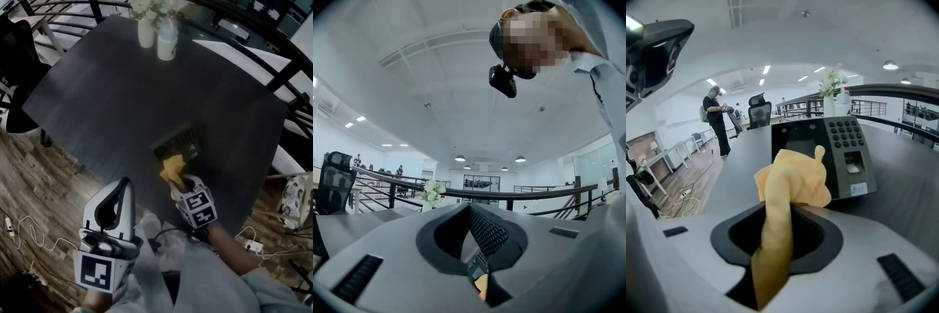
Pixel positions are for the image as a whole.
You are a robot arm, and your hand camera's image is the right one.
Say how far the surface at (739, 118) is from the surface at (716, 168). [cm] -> 364 cm
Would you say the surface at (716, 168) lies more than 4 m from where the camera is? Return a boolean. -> false
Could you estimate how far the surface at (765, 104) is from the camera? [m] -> 1.22 m
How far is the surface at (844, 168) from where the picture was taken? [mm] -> 128 mm
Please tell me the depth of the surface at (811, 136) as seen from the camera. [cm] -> 15 cm
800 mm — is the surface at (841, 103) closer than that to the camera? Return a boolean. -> true
